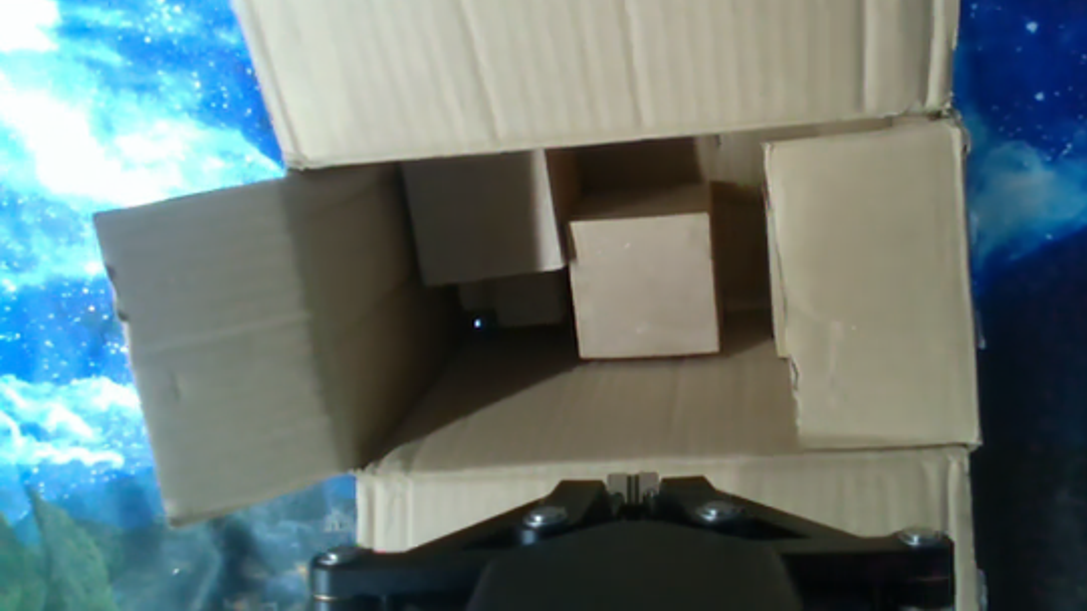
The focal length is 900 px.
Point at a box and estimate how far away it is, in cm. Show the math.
Position in the image: (734, 45)
Endpoints: (115, 290), (967, 260)
Size in the image = √((967 - 115)² + (290 - 260)²) = 853 px
Real size ≈ 24.9 cm
Depth = focal length × real size / size in the image = 900 × 24.9 / 853 = 26.3 cm
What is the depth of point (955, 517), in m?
0.285
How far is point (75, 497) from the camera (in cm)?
49.6
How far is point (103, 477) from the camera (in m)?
0.491
